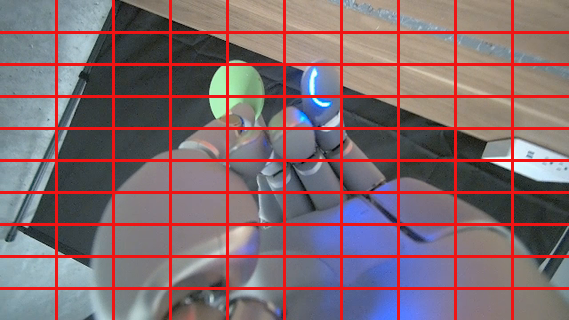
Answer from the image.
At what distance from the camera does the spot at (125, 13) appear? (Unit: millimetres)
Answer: 635
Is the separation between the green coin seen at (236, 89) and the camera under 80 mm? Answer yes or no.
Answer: No.
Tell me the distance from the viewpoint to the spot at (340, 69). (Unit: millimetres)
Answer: 514
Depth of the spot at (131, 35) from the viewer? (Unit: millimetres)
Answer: 634
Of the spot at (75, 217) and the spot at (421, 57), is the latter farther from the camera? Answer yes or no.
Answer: No.
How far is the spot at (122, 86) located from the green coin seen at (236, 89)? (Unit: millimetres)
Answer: 730
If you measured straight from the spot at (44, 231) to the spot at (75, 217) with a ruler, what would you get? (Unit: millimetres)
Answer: 122
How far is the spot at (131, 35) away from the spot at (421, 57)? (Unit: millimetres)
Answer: 808
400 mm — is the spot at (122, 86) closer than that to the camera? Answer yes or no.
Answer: No.
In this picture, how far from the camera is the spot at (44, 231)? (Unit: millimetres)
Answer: 675
